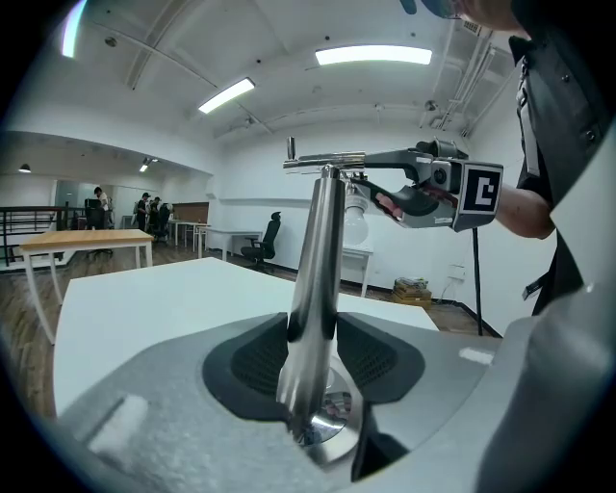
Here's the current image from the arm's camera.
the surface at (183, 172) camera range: 384.4 centimeters
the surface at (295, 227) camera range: 275.2 centimeters
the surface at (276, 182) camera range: 275.4 centimeters
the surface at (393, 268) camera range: 215.5 centimeters
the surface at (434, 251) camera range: 188.9 centimeters
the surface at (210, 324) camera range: 23.5 centimeters
